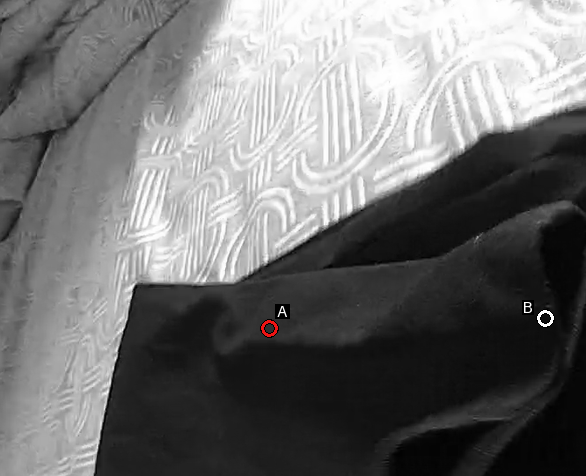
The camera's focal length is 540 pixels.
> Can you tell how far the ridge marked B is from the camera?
4.3 inches.
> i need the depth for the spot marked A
7.3 inches.
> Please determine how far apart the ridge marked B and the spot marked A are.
4.0 inches.
